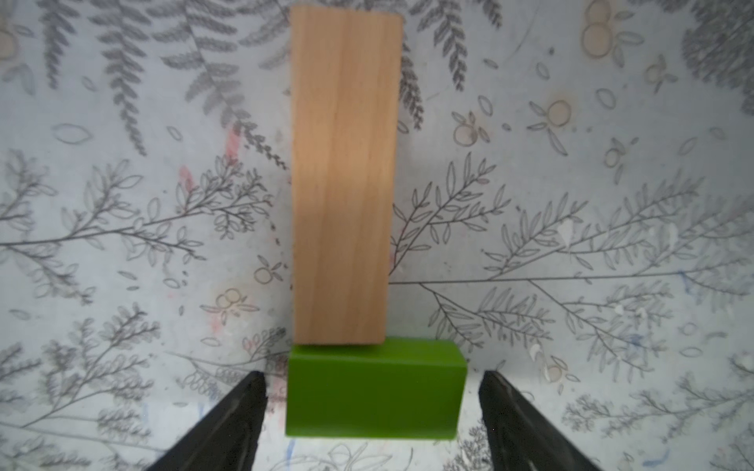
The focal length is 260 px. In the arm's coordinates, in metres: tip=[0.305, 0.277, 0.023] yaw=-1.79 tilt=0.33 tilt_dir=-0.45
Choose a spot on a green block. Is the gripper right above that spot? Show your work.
Green block: pixel (388, 389)
Going straight down, the gripper lands at: (375, 386)
Error right in the picture ≈ 0.004 m
Error up in the picture ≈ 0.003 m
Picture right, in the arm's axes = (cos(yaw), sin(yaw)) = (cos(-1.79), sin(-1.79)) = (-0.217, -0.976)
Picture up, in the arm's axes = (-sin(yaw), cos(yaw)) = (0.976, -0.217)
Move = error right · picture right + error up · picture up = 0.004 · (-0.217, -0.976) + 0.003 · (0.976, -0.217) = (0.002, -0.005) m
Goal = tip + move = (0.305, 0.277) + (0.002, -0.005) = (0.307, 0.272) m
Length of the move = √(0.002² + (-0.005)²) = 0.005 m
Lined up (within 0.02 m)? 0.005 < 0.02, so yes
